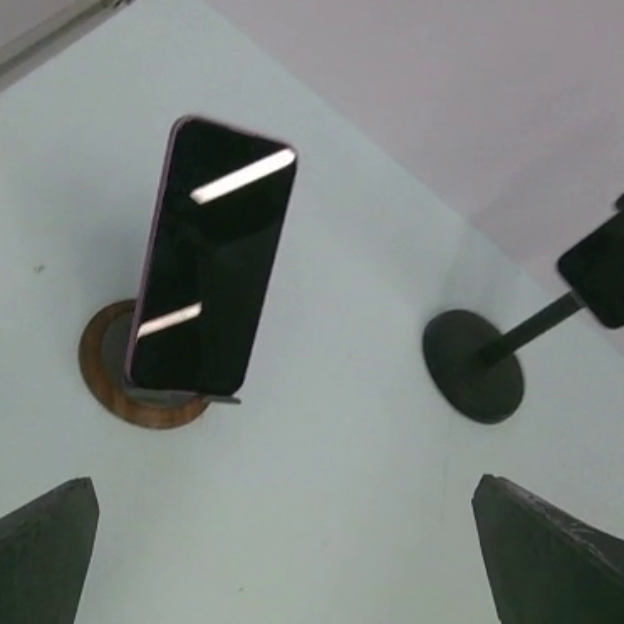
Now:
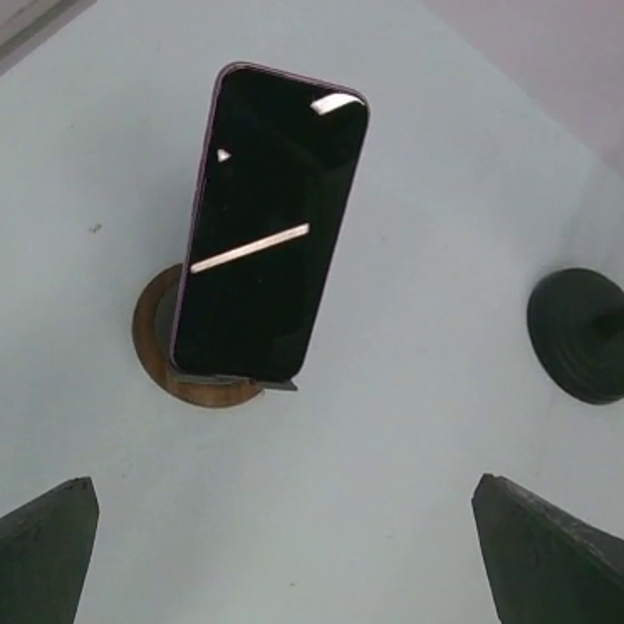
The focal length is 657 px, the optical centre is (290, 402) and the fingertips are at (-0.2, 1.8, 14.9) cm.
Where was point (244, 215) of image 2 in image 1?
[193, 247]
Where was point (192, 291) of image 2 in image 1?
[148, 313]
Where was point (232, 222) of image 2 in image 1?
[182, 253]
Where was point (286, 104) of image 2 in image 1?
[229, 154]
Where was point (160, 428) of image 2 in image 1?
[110, 448]
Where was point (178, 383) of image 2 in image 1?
[127, 404]
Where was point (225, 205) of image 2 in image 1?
[177, 238]
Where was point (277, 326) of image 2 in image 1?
[223, 345]
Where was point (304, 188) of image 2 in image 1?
[244, 227]
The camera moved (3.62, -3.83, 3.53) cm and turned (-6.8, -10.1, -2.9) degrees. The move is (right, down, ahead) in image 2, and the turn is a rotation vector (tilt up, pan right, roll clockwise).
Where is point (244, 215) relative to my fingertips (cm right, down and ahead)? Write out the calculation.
Match in image 1: (193, 247)
Lens distortion: small
Corrected for the turn = (193, 247) rotated by (6.8, 10.1, 2.9) degrees = (318, 162)
Parallax in x = 318 − 244 = 74 px
Pixels from centre = 318 − 290 = 28 px
Depth = (focal length × move right − pixels from centre × move ahead) ÷ parallax = (657 × 3.62 − 28 × 3.53) ÷ 74 = (2378.34 − 98.84) ÷ 74 = 2279.5 ÷ 74 = 30.8 cm
Right of the camera = (x − centre x) × depth ÷ focal length = (244 − 290) × 30.8 ÷ 657 = -2.2 cm
Down from the camera = (y − centre y) × depth ÷ focal length = (215 − 402) × 30.8 ÷ 657 = -8.8 cm
From the fingertips = (right, down, depth) − fingertips = (-2.2, -8.8, 30.8) − (-0.2, 1.8, 14.9) = (-2.0, -10.6, 15.9) cm
Between the fingers? no
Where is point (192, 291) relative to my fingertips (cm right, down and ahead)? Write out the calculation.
Match in image 1: (148, 313)
Lens distortion: small
Corrected for the turn = (148, 313) rotated by (6.8, 10.1, 2.9) degrees = (271, 230)
Parallax in x = 271 − 192 = 79 px
Pixels from centre = 271 − 290 = -19 px
Depth = (focal length × move right − pixels from centre × move ahead) ÷ parallax = (657 × 3.62 − (-19) × 3.53) ÷ 79 = (2378.34 − (-67.07)) ÷ 79 = 2445.41 ÷ 79 = 31.0 cm
Right of the camera = (x − centre x) × depth ÷ focal length = (192 − 290) × 31.0 ÷ 657 = -4.6 cm
Down from the camera = (y − centre y) × depth ÷ focal length = (291 − 402) × 31.0 ÷ 657 = -5.2 cm
From the fingertips = (right, down, depth) − fingertips = (-4.6, -5.2, 31.0) − (-0.2, 1.8, 14.9) = (-4.4, -7.0, 16.1) cm
Between the fingers? no
